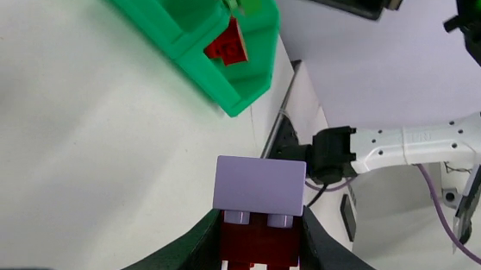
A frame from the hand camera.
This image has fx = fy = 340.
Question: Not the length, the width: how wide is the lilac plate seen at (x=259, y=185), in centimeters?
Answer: 1.8cm

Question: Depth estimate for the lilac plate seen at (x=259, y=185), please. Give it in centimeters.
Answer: 11.5cm

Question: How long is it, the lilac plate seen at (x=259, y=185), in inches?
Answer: 1.2in

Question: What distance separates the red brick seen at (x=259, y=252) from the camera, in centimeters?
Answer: 12.1cm

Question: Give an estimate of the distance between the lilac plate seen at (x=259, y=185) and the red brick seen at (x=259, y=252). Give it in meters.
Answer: 0.025m

